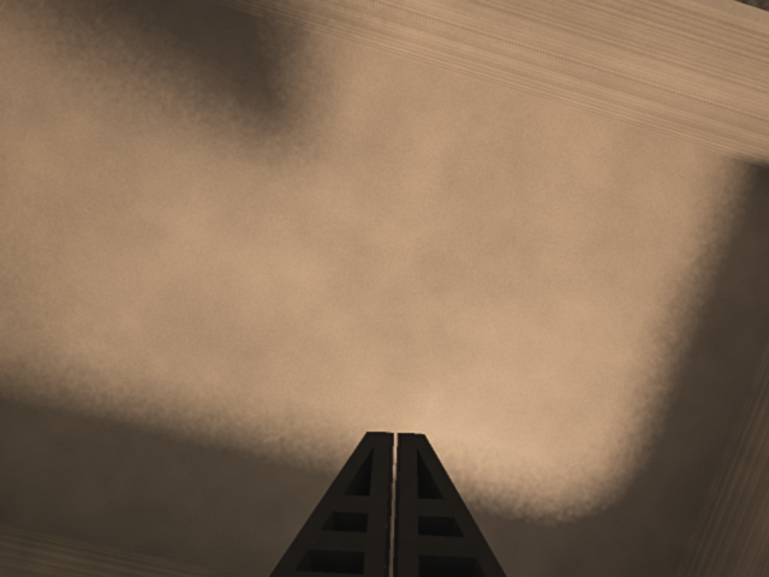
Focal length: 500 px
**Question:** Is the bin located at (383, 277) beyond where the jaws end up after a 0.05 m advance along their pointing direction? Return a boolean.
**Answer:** true

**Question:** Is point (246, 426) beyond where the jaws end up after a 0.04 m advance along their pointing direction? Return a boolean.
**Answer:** true

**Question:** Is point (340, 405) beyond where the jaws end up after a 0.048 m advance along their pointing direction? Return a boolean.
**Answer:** true

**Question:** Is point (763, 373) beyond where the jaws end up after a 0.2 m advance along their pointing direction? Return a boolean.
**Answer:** false

